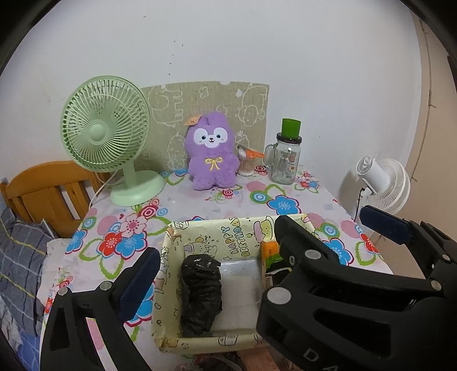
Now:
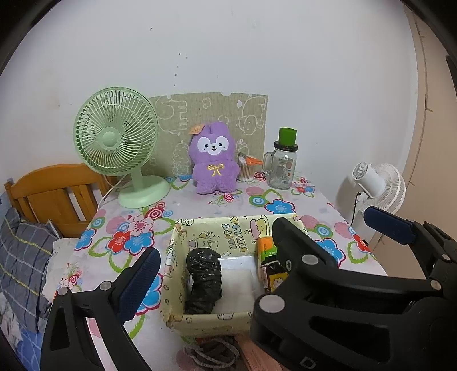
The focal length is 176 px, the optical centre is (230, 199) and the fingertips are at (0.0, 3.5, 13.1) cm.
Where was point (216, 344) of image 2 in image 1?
[217, 362]
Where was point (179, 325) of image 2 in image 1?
[174, 351]
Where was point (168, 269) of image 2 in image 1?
[159, 284]
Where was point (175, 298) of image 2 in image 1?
[169, 316]
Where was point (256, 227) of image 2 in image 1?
[260, 229]
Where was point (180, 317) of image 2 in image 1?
[175, 342]
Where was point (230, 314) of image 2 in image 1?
[233, 338]
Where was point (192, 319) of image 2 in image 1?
[189, 345]
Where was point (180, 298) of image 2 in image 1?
[175, 314]
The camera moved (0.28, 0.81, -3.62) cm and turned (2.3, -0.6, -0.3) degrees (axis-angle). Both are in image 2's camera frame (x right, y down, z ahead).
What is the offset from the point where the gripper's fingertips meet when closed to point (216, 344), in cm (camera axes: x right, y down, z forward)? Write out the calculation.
Match in image 1: (217, 362)
Lens distortion: too large to triangulate
Depth ≈ 15.6 cm
Right of the camera ≈ -1.6 cm
Down from the camera ≈ 17.3 cm
From the fingertips = (right, down, depth) - fingertips = (-1.6, 17.3, 15.6) - (0.0, 3.5, 13.1) = (-1.6, 13.8, 2.5) cm
Between the fingers? no
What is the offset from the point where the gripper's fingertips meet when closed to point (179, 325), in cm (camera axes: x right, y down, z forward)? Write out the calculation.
Match in image 1: (174, 351)
Lens distortion: too large to triangulate
Depth ≈ 13.0 cm
Right of the camera ≈ -4.8 cm
Down from the camera ≈ 12.0 cm
From the fingertips = (right, down, depth) - fingertips = (-4.8, 12.0, 13.0) - (0.0, 3.5, 13.1) = (-4.8, 8.5, -0.1) cm
Between the fingers? no
